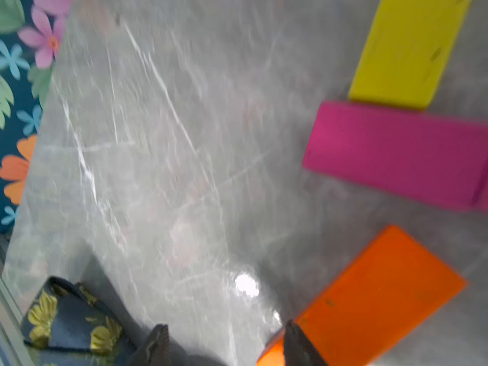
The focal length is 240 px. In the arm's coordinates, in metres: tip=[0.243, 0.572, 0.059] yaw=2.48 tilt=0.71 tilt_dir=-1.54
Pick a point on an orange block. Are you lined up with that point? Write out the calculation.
Orange block: pixel (397, 283)
Where the gripper would land if it went straight down: (254, 305)
Error right in the picture ≈ 0.063 m
Error up in the picture ≈ 0.022 m
Picture right, in the arm's axes = (cos(yaw), sin(yaw)) = (cos(2.48), sin(2.48)) = (-0.789, 0.614)
Picture up, in the arm's axes = (-sin(yaw), cos(yaw)) = (-0.614, -0.789)
Move = error right * picture right + error up * picture up = 0.063 * (-0.789, 0.614) + 0.022 * (-0.614, -0.789) = (-0.063, 0.021) m
New position = tip + move = (0.243, 0.572) + (-0.063, 0.021) = (0.180, 0.593) m
Length of the move = sqrt((-0.063)^2 + 0.021^2) = 0.066 m
Lined up (within 0.02 m)? 0.066 >= 0.02, so no
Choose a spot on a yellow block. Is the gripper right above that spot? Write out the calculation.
Yellow block: pixel (416, 24)
Where the gripper would land if it went straight down: (254, 305)
Error right in the picture ≈ 0.071 m
Error up in the picture ≈ 0.114 m
Picture right, in the arm's axes = (cos(yaw), sin(yaw)) = (cos(2.48), sin(2.48)) = (-0.789, 0.614)
Picture up, in the arm's axes = (-sin(yaw), cos(yaw)) = (-0.614, -0.789)
Move = error right * picture right + error up * picture up = 0.071 * (-0.789, 0.614) + 0.114 * (-0.614, -0.789) = (-0.126, -0.046) m
New position = tip + move = (0.243, 0.572) + (-0.126, -0.046) = (0.117, 0.526) m
Length of the move = sqrt((-0.126)^2 + (-0.046)^2) = 0.134 m
Lined up (within 0.02 m)? 0.134 >= 0.02, so no
